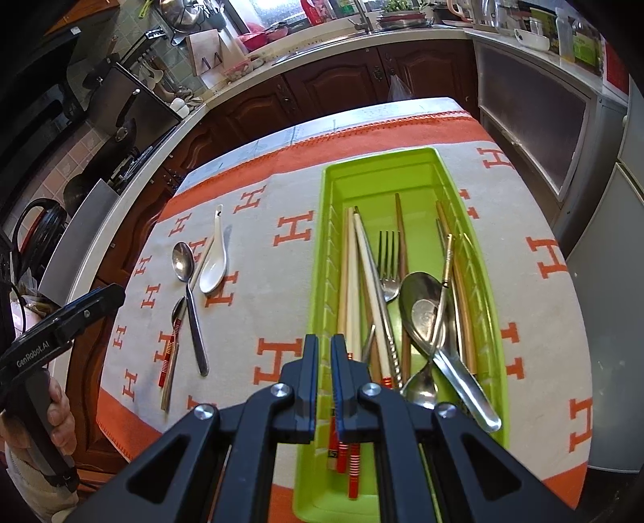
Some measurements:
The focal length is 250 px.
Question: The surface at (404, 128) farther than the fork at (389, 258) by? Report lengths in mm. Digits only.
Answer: 103

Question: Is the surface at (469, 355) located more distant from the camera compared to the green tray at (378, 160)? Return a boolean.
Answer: False

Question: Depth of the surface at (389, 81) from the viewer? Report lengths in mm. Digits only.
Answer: 679

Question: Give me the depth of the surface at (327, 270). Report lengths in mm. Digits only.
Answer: 190

